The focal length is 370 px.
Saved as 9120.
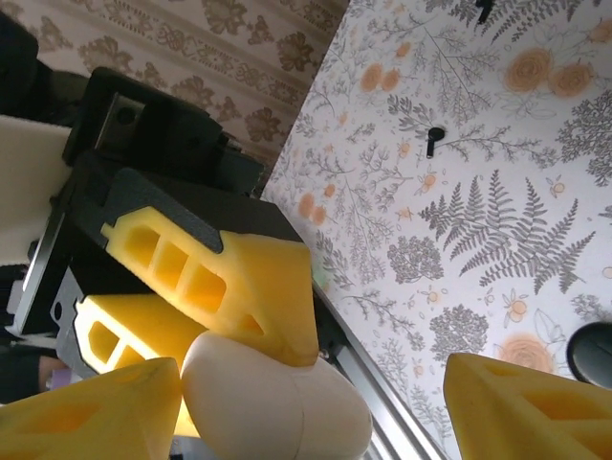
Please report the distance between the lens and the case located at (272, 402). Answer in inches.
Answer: 3
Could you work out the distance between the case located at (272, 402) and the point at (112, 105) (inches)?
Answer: 4
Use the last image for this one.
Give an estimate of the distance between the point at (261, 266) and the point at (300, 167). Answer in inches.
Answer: 21
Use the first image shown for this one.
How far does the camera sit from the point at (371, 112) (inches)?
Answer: 19
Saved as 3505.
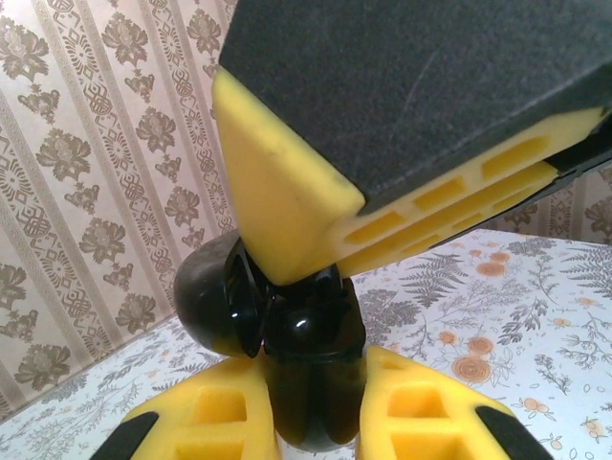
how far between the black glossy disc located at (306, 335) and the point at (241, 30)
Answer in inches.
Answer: 2
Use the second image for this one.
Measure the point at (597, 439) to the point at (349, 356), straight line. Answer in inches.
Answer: 15
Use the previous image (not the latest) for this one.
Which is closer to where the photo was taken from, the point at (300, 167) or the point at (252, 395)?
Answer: point at (252, 395)
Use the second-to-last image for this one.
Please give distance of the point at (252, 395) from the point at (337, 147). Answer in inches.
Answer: 19
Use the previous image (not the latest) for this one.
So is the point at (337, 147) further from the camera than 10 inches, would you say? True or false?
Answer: true
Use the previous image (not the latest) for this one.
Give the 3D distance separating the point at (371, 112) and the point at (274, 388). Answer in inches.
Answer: 18
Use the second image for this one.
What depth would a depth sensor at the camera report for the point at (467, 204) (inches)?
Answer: 3
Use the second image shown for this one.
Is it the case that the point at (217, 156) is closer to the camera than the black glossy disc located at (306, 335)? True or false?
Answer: false
